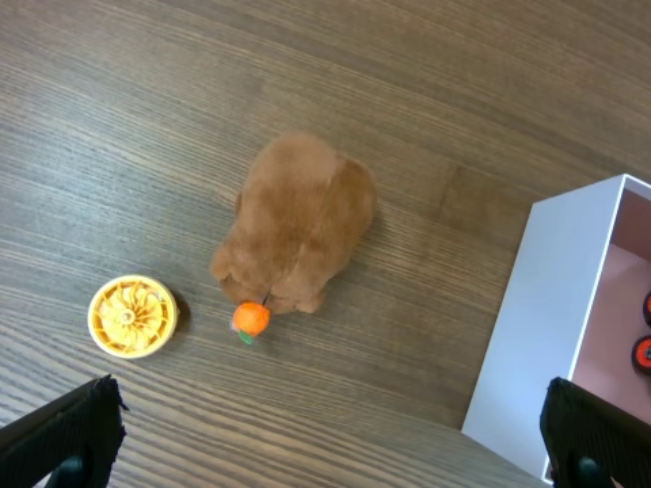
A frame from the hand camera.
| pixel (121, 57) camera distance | 31 centimetres |
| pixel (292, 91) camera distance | 33 centimetres |
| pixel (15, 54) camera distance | 30 centimetres |
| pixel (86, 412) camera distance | 8 centimetres |
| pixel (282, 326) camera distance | 31 centimetres |
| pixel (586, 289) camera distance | 25 centimetres |
